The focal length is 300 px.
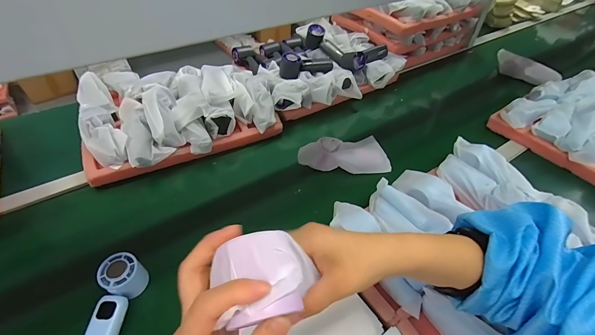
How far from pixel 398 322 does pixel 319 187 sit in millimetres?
290

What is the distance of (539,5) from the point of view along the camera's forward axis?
1462 millimetres

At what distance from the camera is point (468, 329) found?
38.8cm

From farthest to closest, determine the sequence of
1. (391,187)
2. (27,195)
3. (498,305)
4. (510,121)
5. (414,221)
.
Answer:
1. (510,121)
2. (27,195)
3. (391,187)
4. (414,221)
5. (498,305)

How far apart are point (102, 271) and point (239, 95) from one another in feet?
1.53

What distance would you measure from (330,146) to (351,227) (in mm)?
218

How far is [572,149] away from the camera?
670 mm

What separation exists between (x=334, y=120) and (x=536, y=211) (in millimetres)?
596

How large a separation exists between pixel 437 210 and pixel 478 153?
0.622 ft

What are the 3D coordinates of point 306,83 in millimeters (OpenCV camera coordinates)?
(23, -219, 781)

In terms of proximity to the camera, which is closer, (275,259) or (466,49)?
(275,259)

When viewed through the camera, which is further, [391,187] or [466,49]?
[466,49]

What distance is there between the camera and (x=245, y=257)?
0.649 feet

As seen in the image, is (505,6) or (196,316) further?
(505,6)

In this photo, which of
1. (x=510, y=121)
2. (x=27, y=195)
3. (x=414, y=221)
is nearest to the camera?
(x=414, y=221)

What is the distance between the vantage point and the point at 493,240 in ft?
0.95

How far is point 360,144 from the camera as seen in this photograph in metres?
0.69

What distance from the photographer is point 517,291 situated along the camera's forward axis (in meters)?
0.28

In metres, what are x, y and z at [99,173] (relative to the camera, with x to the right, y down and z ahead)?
(-0.399, 0.012, 0.605)

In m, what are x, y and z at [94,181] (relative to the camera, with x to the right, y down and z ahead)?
(-0.406, 0.029, 0.600)

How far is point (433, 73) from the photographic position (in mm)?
1167

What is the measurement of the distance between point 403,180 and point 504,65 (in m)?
0.72

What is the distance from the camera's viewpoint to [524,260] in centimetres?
28.2
